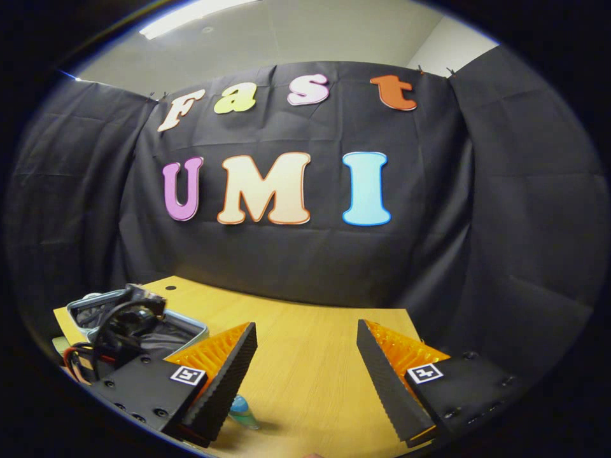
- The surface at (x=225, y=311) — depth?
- Approx. 62.0 centimetres.
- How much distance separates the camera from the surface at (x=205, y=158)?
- Approx. 78.6 centimetres.
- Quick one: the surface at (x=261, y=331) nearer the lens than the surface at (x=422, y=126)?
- Yes.
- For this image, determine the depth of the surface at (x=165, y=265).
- Approx. 86.5 centimetres.
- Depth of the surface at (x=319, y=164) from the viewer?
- Approx. 74.0 centimetres.
